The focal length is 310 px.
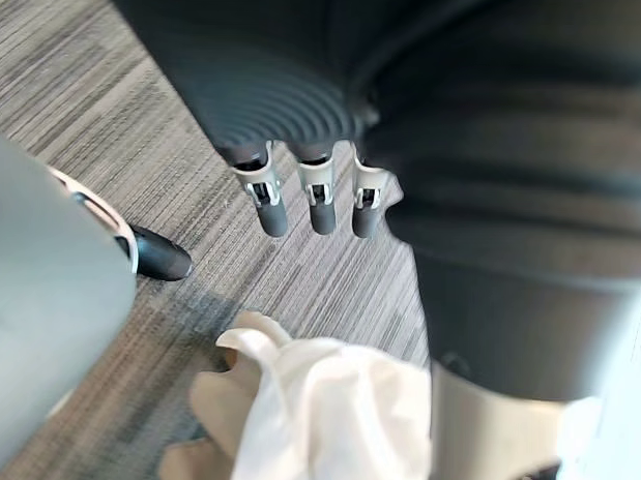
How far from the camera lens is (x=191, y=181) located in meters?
0.522

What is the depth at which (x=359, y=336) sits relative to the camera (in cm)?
59.4

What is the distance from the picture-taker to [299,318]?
1.835 ft

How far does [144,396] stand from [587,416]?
0.539 meters

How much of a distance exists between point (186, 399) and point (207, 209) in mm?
298

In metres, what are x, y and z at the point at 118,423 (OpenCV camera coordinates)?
(-0.280, 0.256, 0.438)

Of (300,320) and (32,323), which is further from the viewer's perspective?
(300,320)

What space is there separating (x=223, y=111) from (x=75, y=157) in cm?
52.5

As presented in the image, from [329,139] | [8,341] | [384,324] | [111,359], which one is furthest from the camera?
[384,324]

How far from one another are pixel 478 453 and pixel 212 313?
49.9 centimetres

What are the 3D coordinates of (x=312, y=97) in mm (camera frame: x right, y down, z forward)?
(-2, -30, 66)

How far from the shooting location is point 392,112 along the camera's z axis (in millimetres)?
56

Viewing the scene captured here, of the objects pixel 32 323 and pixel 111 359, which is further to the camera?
pixel 111 359

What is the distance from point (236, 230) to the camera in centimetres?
54.0

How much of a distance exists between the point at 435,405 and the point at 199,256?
49.5 cm

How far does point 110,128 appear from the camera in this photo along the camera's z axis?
492 millimetres

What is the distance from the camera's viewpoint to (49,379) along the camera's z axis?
145 millimetres

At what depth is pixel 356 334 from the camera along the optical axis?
1.944ft

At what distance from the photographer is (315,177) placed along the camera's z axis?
15.6 cm

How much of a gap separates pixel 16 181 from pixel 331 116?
15.7cm

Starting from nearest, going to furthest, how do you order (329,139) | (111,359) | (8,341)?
(329,139)
(8,341)
(111,359)

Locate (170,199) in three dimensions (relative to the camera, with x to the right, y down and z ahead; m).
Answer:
(-0.237, -0.064, 0.507)
